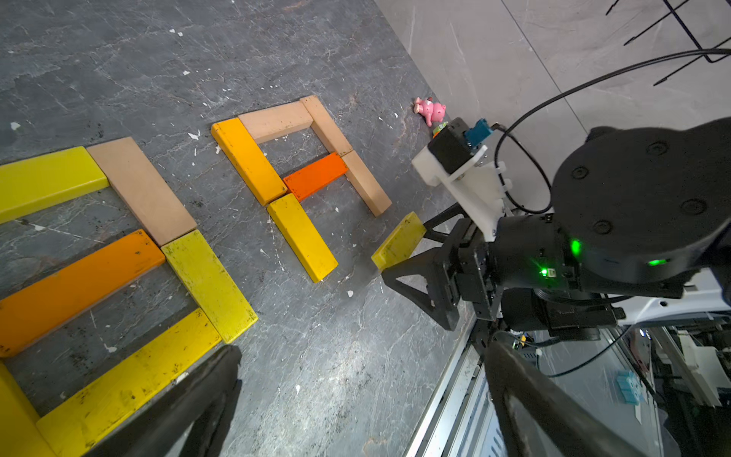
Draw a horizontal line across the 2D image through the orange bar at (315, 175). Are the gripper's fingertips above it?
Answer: No
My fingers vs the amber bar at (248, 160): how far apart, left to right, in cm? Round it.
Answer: Left by 12 centimeters
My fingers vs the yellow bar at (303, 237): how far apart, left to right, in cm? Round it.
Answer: Left by 6 centimeters
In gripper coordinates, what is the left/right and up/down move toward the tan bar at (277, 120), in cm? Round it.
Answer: Left by 10 centimeters / up by 5 centimeters
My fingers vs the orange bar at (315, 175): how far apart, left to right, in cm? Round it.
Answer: Left by 6 centimeters
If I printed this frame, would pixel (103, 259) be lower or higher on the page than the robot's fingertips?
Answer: Higher
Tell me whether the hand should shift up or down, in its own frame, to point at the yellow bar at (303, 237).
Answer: Down
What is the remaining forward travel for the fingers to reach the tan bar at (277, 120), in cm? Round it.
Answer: ~26 centimeters
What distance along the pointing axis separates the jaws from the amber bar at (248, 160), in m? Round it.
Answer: ~0.20 meters
